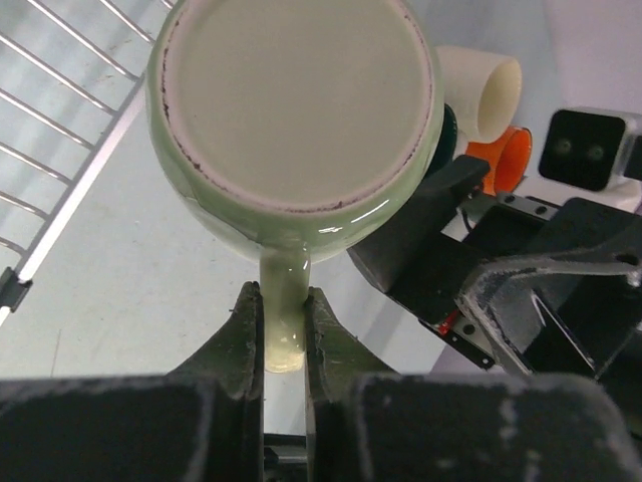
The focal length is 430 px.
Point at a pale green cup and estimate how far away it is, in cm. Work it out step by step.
Position in the image: (297, 85)
Edge pixels: (173, 186), (416, 186)
Span in the image = 416 - 173 = 243 px
Physical span ≈ 6.3 cm
Depth = focal length * physical span / span in the image = 430 * 6.3 / 243 = 11.1 cm
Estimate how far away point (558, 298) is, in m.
0.177
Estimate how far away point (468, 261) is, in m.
0.232
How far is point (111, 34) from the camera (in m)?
0.275
